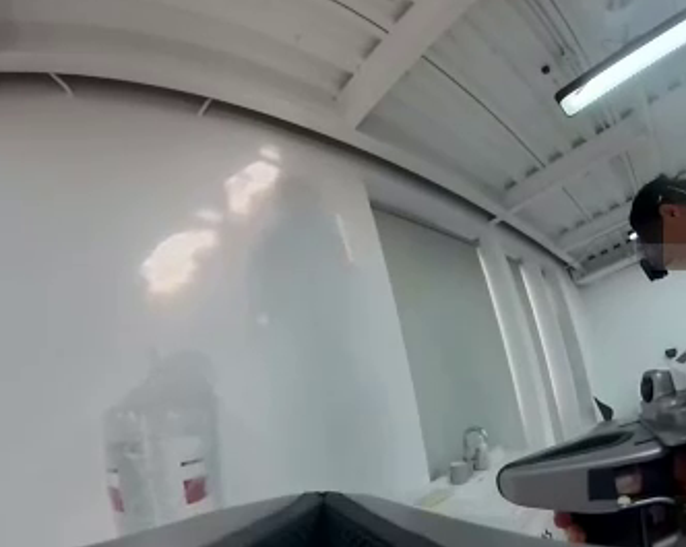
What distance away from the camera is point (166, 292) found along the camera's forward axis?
98.1 cm

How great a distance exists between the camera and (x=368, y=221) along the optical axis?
73.10 inches

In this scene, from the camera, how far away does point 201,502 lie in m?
0.55

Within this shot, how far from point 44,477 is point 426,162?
2.63 m

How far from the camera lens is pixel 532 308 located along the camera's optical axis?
11.314 ft

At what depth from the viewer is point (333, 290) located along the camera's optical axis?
1438 millimetres

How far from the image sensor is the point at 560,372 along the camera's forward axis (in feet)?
10.24

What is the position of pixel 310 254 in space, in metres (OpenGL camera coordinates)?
(-0.147, 0.088, -1.458)

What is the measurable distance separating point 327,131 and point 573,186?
2997 mm

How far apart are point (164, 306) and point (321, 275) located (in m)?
0.70

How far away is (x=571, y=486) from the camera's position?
131mm

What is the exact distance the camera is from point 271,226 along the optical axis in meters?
1.40

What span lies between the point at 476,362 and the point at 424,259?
885 mm

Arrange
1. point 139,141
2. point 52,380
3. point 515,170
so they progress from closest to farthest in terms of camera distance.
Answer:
point 52,380 < point 139,141 < point 515,170

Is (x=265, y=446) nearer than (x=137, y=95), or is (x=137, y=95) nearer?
(x=265, y=446)

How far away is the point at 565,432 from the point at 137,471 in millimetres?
3753

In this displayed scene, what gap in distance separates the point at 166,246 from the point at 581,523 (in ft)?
4.12

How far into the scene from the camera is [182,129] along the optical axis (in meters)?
1.38

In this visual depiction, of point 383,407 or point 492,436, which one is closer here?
point 383,407

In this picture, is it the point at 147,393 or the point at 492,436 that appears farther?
the point at 492,436

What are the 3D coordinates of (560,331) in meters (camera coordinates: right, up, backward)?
(2.848, -0.635, -3.607)

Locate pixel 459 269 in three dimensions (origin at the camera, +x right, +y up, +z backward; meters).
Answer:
(1.024, 0.057, -2.710)

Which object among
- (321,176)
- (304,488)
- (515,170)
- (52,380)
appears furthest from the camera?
(515,170)
